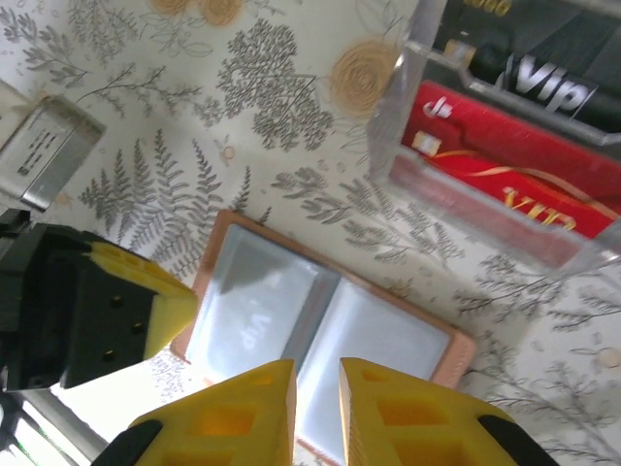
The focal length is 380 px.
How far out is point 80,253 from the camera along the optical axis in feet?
0.58

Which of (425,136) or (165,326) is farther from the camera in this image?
(165,326)

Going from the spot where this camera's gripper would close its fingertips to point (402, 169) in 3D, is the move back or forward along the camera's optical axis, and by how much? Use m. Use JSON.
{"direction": "forward", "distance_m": 0.078}

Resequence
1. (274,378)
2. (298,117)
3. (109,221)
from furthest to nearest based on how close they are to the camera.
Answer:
(109,221) > (298,117) > (274,378)

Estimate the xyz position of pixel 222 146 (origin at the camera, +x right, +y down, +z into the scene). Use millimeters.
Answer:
(-56, -53, 232)

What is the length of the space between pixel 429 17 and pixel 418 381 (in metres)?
0.12

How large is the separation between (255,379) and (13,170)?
0.432 feet

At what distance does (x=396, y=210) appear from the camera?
197 mm

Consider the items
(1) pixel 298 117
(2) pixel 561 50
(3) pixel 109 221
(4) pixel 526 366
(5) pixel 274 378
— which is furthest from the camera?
(3) pixel 109 221

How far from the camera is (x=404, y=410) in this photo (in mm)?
70

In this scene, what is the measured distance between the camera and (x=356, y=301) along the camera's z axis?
0.20 m

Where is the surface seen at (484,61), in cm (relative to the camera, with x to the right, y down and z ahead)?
(6.3, -6.3, 13.9)

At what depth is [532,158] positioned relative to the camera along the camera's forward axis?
0.456 feet

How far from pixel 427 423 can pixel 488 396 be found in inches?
5.51

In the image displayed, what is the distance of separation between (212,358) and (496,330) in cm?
16.2

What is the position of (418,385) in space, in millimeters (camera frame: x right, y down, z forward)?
(21, 30, 74)

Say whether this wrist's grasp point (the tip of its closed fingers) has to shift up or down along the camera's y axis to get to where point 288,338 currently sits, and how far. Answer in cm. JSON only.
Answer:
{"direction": "down", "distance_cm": 2.3}

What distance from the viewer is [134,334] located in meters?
0.18

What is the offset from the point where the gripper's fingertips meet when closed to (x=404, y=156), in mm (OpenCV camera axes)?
(39, -69, 74)

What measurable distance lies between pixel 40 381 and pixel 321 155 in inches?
6.84

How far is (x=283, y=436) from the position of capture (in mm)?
67

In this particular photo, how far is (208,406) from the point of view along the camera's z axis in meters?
0.07

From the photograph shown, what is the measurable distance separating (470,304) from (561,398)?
58mm

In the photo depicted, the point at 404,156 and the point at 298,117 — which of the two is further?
the point at 298,117

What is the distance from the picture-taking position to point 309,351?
0.682 feet

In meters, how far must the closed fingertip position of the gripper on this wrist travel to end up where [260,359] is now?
0.13

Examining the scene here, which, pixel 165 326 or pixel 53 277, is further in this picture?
pixel 165 326
